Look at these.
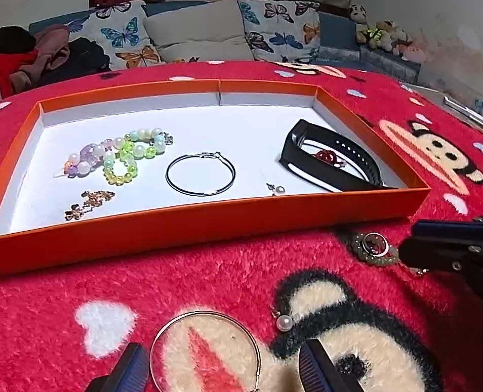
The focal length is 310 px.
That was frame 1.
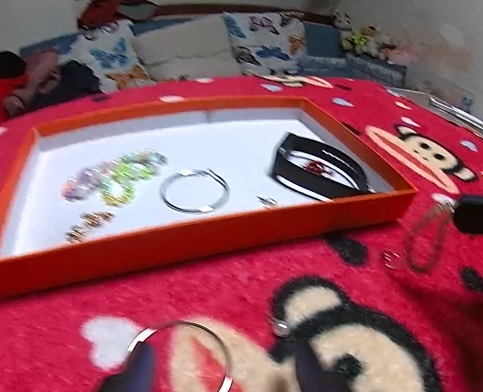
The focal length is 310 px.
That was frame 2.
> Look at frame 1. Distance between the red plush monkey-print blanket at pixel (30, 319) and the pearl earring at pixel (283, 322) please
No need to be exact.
127 mm
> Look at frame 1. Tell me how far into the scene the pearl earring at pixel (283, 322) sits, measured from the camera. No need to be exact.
134 mm
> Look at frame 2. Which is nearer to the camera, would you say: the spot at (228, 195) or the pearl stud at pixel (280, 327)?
the pearl stud at pixel (280, 327)
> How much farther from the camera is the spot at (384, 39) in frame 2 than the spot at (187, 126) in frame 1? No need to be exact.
1683 mm
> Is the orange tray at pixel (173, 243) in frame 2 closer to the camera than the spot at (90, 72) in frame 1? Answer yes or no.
yes
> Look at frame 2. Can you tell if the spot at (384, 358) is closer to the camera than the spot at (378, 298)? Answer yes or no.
yes
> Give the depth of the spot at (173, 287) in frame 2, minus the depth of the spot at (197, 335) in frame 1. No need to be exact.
32 mm
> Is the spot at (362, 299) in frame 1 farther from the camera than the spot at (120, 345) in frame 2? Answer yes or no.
yes
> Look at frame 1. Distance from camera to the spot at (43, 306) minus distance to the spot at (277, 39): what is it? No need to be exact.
-1633 mm
